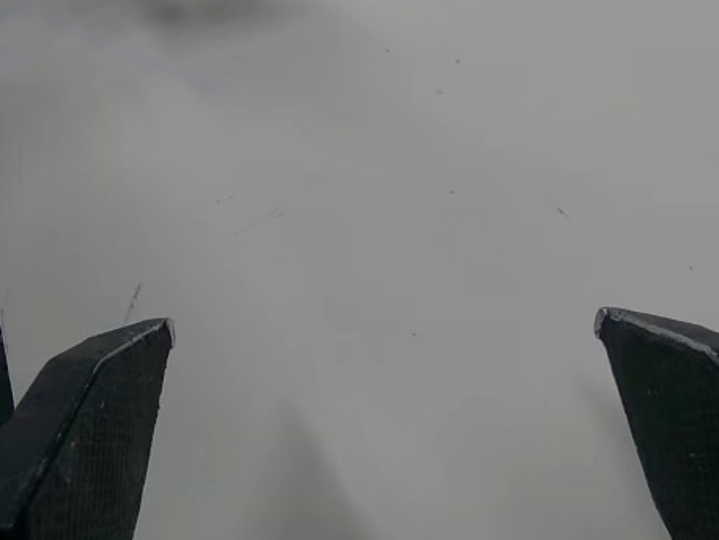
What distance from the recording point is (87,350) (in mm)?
79

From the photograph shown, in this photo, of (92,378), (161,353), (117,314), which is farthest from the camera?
(117,314)

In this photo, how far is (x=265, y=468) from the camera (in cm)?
14.5

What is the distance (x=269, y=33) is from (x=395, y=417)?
0.620 ft

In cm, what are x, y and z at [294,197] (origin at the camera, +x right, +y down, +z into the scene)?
(-2.2, -2.4, 20.4)

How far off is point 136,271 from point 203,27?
0.139m

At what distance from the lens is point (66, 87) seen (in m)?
0.273

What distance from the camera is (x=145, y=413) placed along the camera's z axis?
8.9cm

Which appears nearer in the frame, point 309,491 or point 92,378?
point 92,378

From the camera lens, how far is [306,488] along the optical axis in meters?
0.141

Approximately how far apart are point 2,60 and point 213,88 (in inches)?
5.12

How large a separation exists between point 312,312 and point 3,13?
0.927ft

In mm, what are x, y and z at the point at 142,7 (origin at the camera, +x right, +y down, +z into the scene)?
(-108, -131, 302)

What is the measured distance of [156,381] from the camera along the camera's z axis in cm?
9.5

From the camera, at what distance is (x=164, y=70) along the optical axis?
26.6 centimetres

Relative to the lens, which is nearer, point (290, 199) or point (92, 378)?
point (92, 378)

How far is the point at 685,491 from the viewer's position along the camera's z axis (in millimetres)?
80

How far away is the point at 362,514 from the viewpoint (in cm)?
13.6

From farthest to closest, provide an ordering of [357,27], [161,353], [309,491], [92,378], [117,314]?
[357,27], [117,314], [309,491], [161,353], [92,378]

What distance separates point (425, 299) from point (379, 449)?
0.044 metres

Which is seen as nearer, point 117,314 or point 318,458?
point 318,458

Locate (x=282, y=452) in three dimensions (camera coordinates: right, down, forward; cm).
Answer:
(-1.9, 4.4, 14.7)
